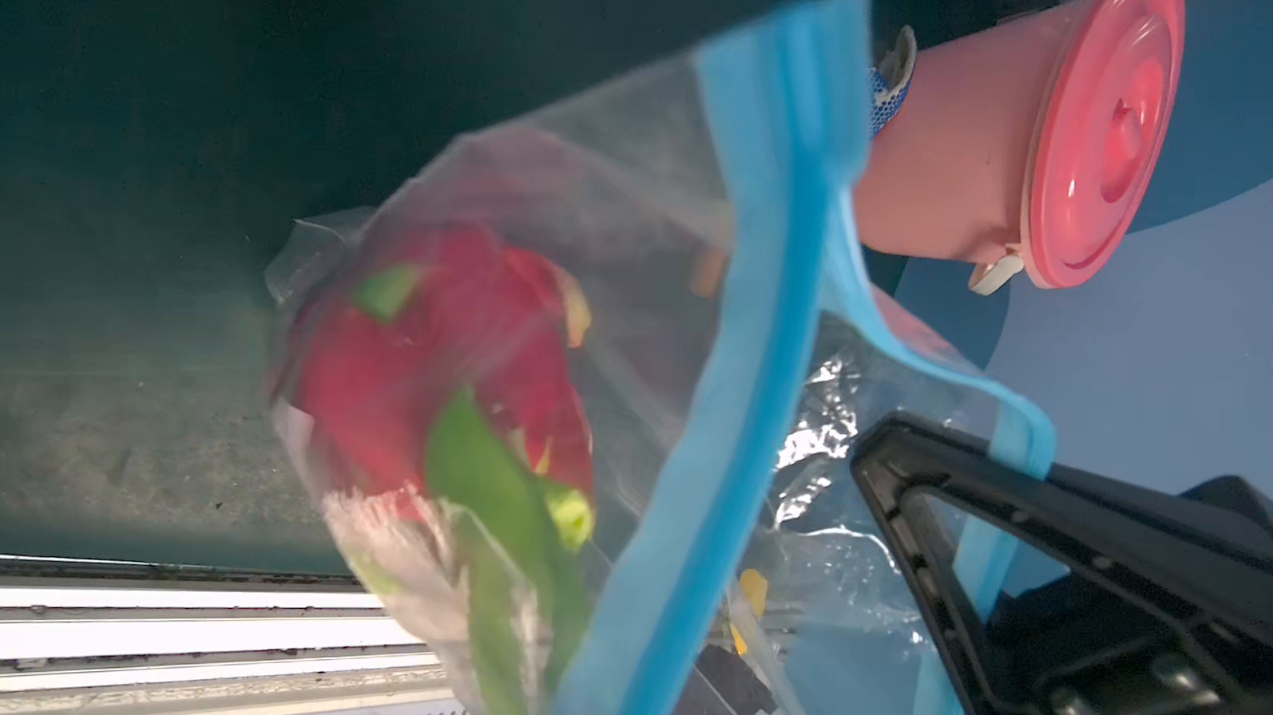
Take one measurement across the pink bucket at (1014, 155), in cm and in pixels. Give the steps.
Physical size ≈ 20.7 cm
Edge pixels: (916, 60), (1155, 160)
Size in pixels = √((1155 - 916)² + (160 - 60)²) = 259 px
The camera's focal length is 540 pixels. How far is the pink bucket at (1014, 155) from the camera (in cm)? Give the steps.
Depth = focal length × physical size / size in pixels = 540 × 20.7 / 259 = 43.2 cm
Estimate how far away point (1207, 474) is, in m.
0.47
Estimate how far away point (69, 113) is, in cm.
24.1
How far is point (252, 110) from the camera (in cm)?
27.5
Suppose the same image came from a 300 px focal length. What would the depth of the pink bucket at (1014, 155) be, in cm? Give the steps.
Depth = focal length × physical size / size in pixels = 300 × 20.7 / 259 = 24.0 cm
